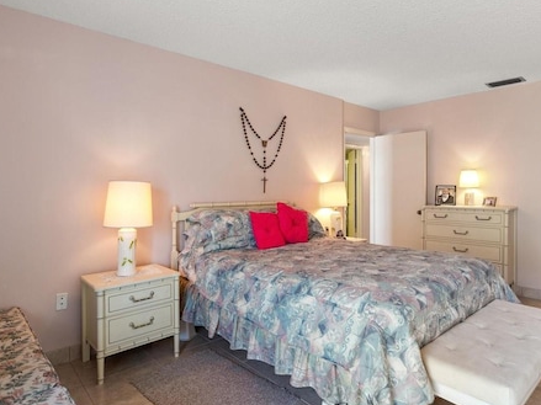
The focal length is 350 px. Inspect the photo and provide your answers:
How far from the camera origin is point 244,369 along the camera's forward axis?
2.48 m

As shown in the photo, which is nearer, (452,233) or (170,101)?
(170,101)

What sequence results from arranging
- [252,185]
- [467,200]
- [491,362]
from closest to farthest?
[491,362]
[252,185]
[467,200]

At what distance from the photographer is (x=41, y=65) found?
8.01 feet

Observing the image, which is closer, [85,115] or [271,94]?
[85,115]

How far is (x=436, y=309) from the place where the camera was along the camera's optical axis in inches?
72.3

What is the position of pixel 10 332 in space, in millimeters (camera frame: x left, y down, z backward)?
(1363, 681, -1927)

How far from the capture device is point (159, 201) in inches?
120

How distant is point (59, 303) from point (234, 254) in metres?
1.27

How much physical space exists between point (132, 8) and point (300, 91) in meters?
2.23

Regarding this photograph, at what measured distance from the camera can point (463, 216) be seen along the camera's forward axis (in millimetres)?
4103

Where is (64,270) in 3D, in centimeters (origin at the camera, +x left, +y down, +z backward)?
(147, 48, -260)

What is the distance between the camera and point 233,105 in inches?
138

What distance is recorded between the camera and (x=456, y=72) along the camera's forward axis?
3538mm

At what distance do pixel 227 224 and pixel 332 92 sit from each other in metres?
2.36

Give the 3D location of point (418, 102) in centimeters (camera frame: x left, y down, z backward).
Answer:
(-206, -140, -484)

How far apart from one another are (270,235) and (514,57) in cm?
274

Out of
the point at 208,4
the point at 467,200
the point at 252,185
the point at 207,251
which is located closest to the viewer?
the point at 208,4

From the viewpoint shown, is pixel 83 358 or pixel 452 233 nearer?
pixel 83 358

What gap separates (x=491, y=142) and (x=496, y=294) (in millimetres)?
2576

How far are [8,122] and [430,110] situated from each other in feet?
15.3

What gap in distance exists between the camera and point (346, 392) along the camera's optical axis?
169cm

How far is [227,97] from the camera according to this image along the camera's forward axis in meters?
3.47
